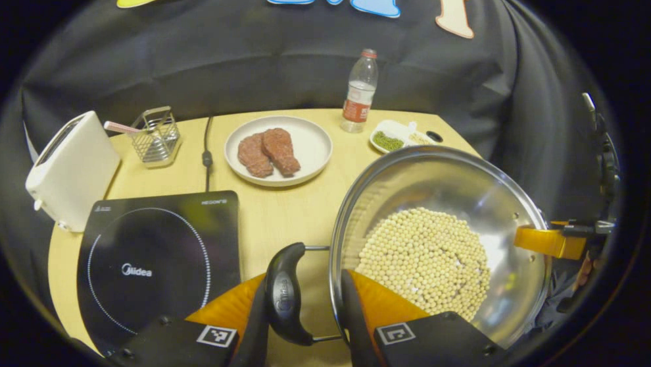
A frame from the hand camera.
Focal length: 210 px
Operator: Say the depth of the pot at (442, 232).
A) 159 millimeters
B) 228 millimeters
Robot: B)
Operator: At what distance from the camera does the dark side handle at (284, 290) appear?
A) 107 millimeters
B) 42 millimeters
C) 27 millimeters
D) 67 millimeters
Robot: A)
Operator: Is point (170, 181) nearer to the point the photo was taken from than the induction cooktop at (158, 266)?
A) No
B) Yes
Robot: A)
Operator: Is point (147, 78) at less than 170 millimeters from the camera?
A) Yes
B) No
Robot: B)
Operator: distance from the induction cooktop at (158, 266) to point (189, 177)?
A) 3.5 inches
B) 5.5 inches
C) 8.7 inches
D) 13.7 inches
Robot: C)
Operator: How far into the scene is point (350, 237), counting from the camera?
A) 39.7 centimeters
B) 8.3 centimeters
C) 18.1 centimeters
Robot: C)
